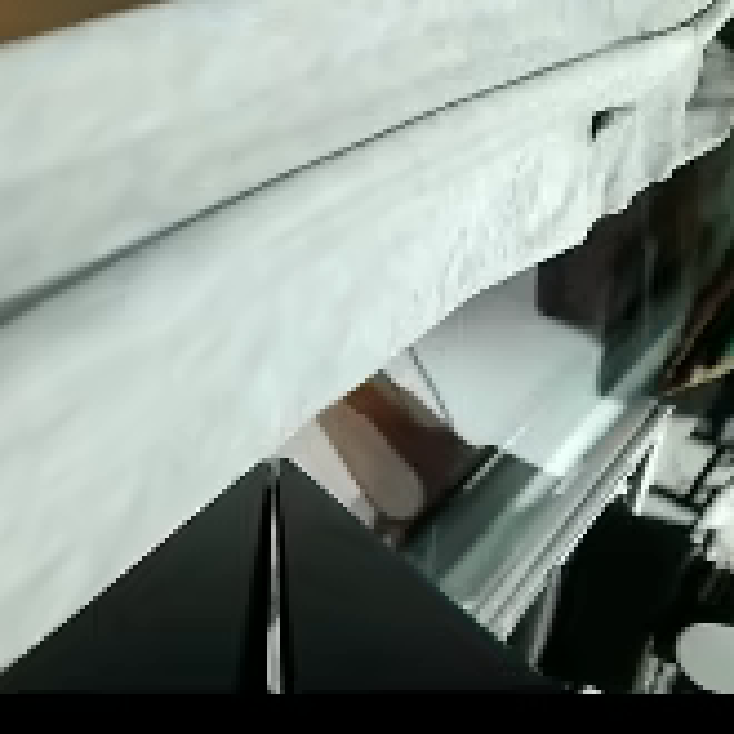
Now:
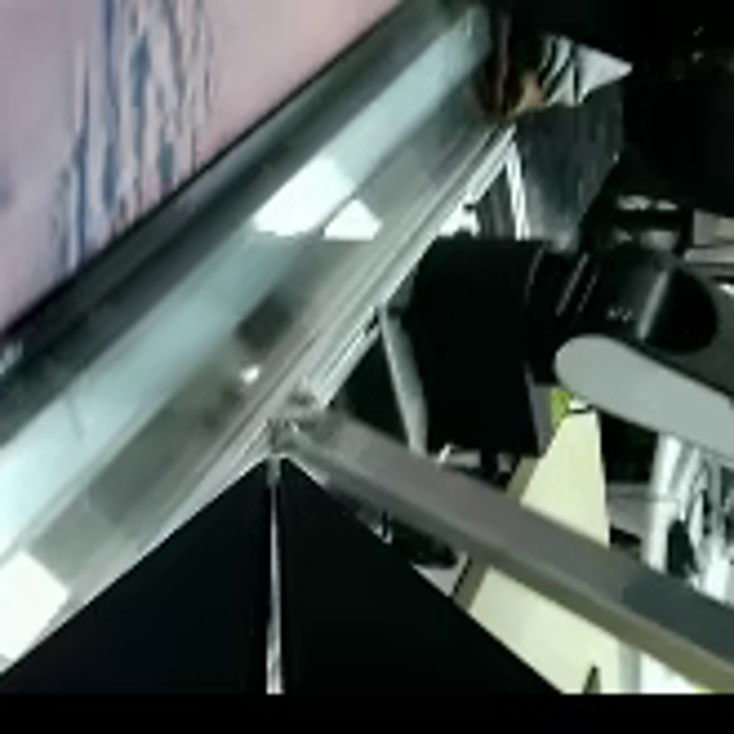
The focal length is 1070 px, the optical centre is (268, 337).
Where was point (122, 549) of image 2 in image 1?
hidden
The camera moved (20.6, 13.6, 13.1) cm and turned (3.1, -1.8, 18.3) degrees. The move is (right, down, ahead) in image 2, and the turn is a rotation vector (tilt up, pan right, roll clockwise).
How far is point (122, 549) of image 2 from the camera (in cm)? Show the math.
Same point in image 1: hidden, so can't triangulate
Depth ≈ 48.0 cm
